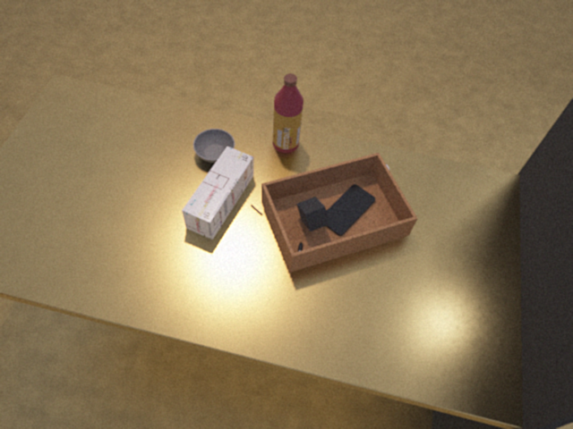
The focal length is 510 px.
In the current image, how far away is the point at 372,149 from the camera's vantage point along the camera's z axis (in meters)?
1.332

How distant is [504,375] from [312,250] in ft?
1.516

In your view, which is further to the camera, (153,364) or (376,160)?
(153,364)

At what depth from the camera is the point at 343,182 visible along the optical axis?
4.151 feet

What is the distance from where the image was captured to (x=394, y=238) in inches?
46.34

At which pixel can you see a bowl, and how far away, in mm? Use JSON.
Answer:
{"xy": [212, 144], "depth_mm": 1309}

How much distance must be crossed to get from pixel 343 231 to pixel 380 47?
1634 mm

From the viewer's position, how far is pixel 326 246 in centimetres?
108.2

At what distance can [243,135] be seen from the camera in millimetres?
1336

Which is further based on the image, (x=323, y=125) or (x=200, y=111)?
(x=323, y=125)

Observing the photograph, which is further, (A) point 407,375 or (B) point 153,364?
(B) point 153,364

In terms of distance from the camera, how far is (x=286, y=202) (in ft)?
4.017

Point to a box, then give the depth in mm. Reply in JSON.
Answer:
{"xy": [218, 192], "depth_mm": 1142}

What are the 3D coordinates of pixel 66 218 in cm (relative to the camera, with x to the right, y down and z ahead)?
(-50.8, 0.9, 117.2)

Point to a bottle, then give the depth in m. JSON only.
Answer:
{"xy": [287, 115], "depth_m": 1.196}

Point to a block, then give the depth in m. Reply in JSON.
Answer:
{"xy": [312, 214], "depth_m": 1.124}

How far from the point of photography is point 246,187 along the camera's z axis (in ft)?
4.089

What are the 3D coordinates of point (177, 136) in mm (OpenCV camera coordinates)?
(-284, -204, 1323)

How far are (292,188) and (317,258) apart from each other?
0.194 m

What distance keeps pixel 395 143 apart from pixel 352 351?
1331 mm

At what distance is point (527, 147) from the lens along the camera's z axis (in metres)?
2.212
